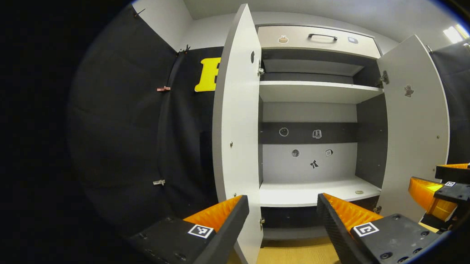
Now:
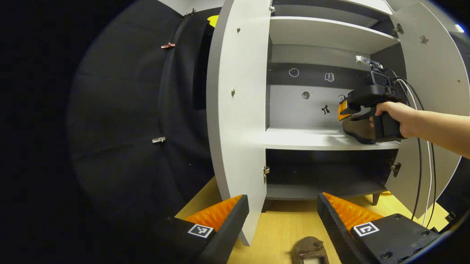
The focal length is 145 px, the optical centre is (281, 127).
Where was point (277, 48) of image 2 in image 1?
[268, 107]
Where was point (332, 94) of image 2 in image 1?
[320, 150]
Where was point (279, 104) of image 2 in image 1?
[271, 163]
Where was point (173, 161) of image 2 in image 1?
[172, 202]
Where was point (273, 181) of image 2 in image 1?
[269, 225]
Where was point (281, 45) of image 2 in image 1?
[271, 103]
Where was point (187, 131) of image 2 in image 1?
[185, 176]
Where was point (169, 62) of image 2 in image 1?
[165, 107]
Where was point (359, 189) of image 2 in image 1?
hidden
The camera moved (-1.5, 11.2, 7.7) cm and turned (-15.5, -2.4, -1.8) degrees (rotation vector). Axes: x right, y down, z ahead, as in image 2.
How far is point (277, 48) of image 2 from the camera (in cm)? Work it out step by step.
Match in image 1: (268, 107)
Lens distortion: too large to triangulate
Estimated depth ~ 59.8 cm
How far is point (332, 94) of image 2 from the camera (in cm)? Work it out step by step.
Match in image 1: (320, 150)
Lens distortion: too large to triangulate
Estimated depth ~ 64.7 cm
